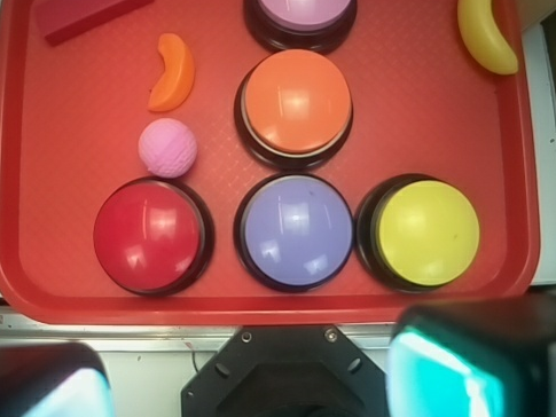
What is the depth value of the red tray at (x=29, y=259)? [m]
0.268 m
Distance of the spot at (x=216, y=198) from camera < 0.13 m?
no
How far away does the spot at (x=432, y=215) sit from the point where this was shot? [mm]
254 mm
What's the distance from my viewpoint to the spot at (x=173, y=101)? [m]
0.277 m
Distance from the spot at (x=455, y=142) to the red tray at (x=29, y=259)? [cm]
33.9 cm
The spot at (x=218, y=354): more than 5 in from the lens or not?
yes
